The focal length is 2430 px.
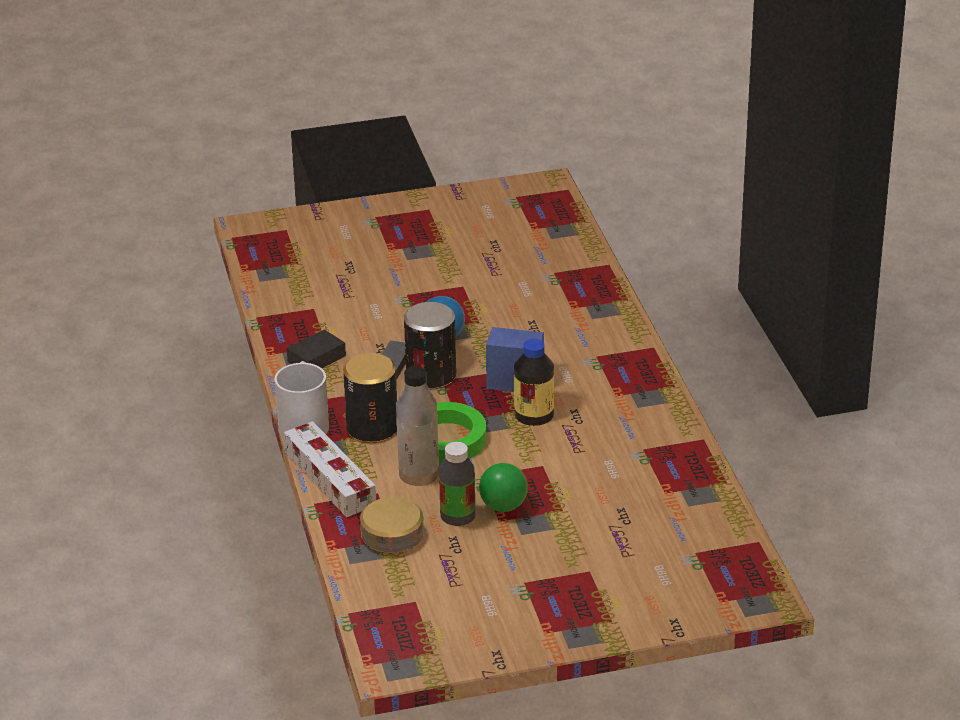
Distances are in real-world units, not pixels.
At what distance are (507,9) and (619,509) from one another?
3.024m

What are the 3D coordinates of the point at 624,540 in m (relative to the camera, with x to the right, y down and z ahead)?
(0.194, 0.243, 3.266)

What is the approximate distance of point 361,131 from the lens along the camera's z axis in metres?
4.811

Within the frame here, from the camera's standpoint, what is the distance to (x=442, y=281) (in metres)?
3.791

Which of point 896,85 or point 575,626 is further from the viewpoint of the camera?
point 896,85

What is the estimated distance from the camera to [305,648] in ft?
13.727

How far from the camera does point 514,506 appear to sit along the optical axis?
3294mm

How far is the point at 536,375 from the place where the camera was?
3.431 metres

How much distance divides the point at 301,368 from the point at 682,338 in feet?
5.295

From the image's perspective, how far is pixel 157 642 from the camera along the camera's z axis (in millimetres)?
4202

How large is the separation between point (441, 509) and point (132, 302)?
192.5 centimetres

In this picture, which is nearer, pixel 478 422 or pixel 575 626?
pixel 575 626

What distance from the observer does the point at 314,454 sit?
11.060ft

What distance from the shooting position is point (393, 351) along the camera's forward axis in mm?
3606

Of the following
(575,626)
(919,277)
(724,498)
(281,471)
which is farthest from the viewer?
(919,277)

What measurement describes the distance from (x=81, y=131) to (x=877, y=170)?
208.5 cm

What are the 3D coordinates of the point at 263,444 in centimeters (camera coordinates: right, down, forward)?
(-41.6, 16.2, 466.2)
